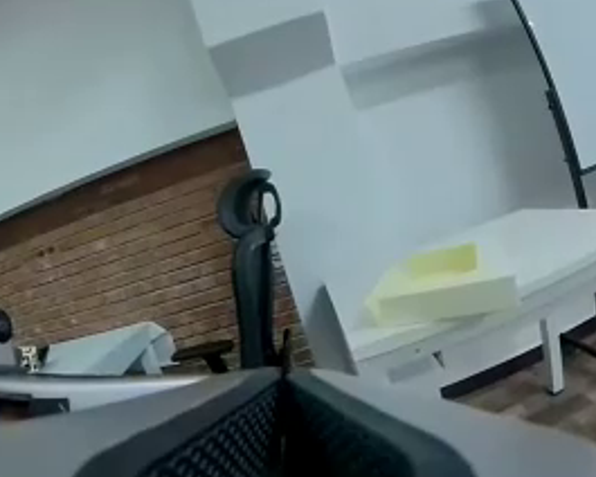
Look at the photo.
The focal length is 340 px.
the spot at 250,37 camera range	96 centimetres.
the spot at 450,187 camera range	130 centimetres.
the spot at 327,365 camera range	121 centimetres.
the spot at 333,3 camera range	110 centimetres.
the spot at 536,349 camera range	137 centimetres.
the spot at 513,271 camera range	64 centimetres.
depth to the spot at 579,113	97 centimetres.
